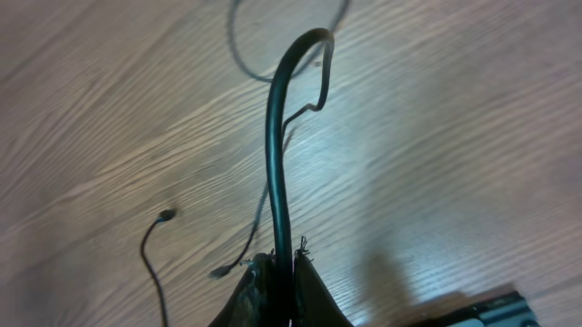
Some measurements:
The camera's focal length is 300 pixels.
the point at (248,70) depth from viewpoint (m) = 0.375
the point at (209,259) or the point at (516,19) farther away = point at (209,259)
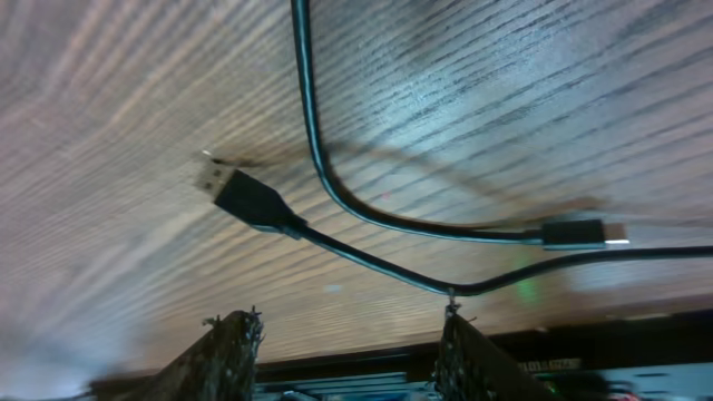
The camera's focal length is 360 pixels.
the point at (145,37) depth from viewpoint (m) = 0.105
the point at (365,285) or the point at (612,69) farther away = point at (365,285)
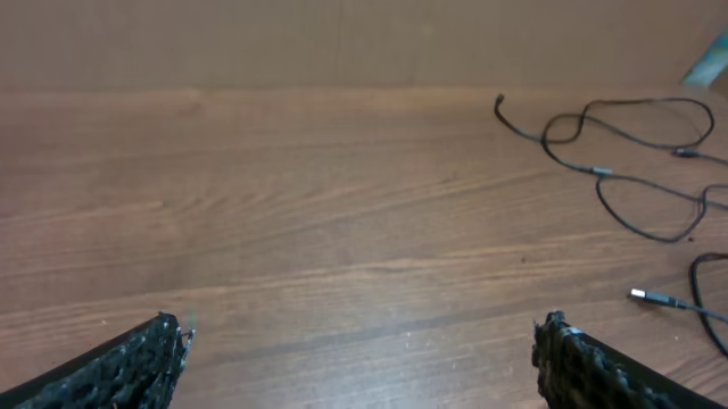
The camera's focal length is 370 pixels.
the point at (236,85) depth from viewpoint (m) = 0.613
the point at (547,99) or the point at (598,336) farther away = point at (547,99)
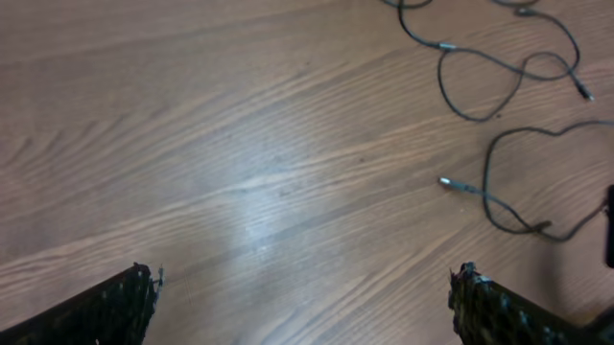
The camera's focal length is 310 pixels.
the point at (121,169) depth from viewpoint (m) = 0.350
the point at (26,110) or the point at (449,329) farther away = point at (449,329)
